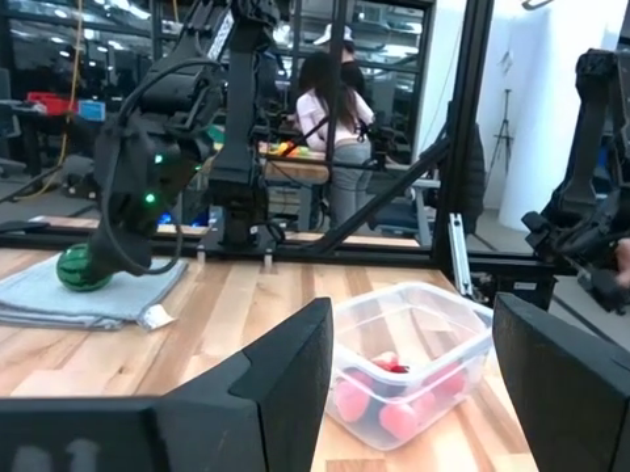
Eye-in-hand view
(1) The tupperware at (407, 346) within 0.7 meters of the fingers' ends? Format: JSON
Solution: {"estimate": true}
